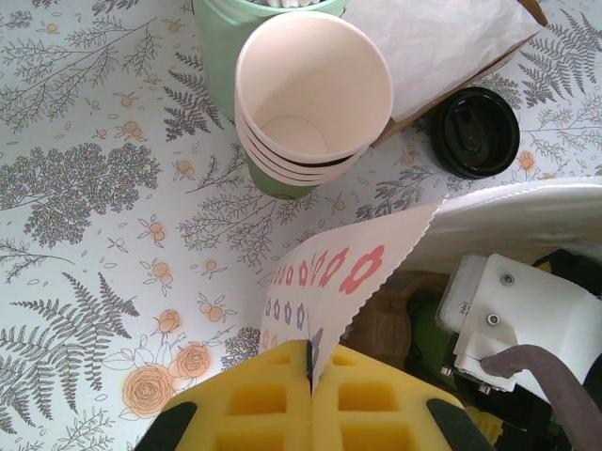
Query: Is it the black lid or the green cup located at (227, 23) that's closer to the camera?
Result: the green cup
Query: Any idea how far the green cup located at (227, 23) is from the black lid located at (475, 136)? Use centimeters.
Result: about 27.2 cm
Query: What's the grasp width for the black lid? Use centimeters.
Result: about 9.1 cm
